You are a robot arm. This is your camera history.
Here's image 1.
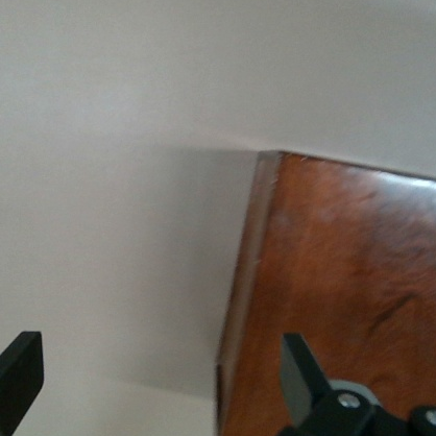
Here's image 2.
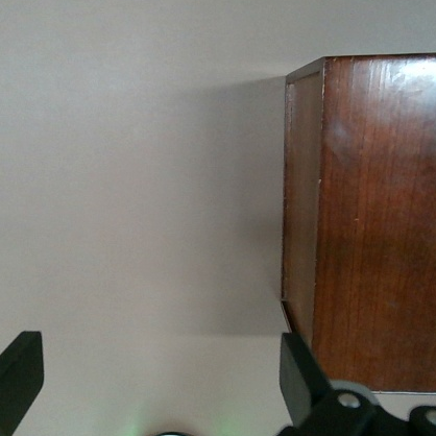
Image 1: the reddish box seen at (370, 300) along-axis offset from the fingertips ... 9.2 inches
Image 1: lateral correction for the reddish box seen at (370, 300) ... 7.6 inches right
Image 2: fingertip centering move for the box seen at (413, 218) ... 9.0 inches right and 1.0 inches up
